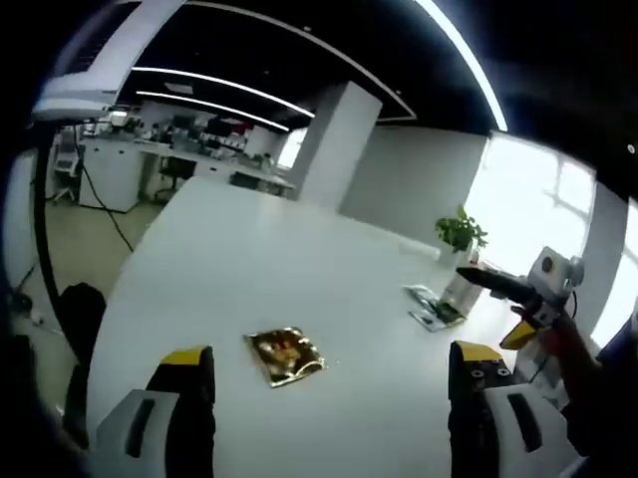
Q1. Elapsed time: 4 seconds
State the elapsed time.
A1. 4 seconds

Q2. Give me the range from the camera to the small green potted plant located at (x=461, y=233). (in m) A rough figure will do. Return JSON.
A2. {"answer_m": 1.05}

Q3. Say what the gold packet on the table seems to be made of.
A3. It seems to be made of shiny foil or plastic film.

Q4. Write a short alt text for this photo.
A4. A wide-angle view from between gripper fingers shows a white table with a shiny packet and a green plant in a bright office.

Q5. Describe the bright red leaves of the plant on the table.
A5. The plant's leaves are actually green, not red.

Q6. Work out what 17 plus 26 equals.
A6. 17 plus 26 equals 43.

